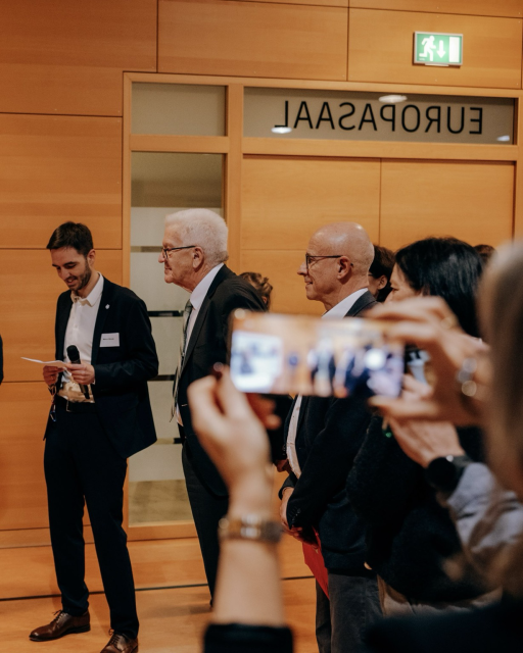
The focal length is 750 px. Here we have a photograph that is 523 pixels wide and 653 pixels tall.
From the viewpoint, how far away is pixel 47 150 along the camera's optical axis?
15.7ft

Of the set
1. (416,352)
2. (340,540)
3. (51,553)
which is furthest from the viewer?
(51,553)

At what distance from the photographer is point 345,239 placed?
281 centimetres

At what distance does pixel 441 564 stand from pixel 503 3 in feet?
16.0

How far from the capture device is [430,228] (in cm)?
532

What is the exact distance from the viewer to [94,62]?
4773 millimetres

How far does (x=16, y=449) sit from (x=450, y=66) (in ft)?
12.9

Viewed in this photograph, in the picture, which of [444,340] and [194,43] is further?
[194,43]

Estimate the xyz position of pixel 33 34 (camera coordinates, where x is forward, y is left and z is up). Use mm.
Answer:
(4699, 1437, 1842)

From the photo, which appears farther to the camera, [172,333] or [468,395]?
[172,333]

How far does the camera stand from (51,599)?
394 centimetres

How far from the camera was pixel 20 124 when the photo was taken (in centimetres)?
473

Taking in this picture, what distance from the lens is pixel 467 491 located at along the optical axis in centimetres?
127

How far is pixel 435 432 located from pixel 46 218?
393 cm

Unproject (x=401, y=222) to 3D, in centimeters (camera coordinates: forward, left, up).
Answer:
(527, -99, 73)

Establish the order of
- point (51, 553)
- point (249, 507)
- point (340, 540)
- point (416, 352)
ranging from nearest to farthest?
point (249, 507), point (416, 352), point (340, 540), point (51, 553)

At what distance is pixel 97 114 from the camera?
189 inches

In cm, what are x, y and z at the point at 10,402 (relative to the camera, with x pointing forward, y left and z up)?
(474, 159, -48)

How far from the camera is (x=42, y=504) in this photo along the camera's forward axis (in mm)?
4805

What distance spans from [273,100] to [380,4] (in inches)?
39.2

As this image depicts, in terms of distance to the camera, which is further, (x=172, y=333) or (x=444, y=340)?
(x=172, y=333)

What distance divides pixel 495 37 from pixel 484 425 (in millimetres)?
5287

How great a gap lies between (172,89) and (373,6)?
1501 millimetres
